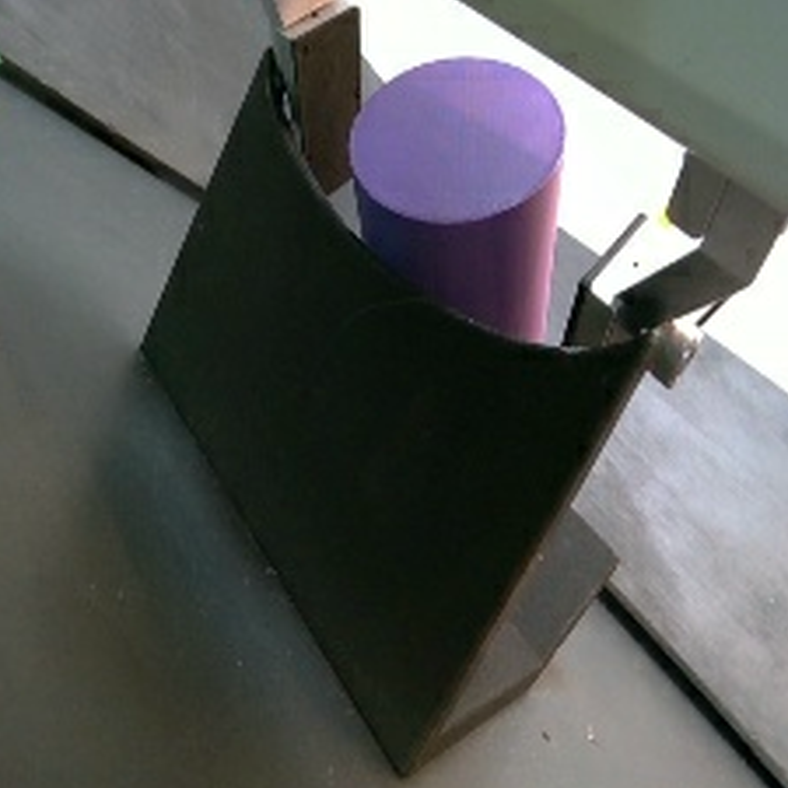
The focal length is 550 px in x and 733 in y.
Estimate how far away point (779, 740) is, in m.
0.255
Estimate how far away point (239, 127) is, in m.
0.151
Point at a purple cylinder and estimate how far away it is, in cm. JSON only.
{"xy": [457, 162], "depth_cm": 11.9}
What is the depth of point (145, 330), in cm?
17.4
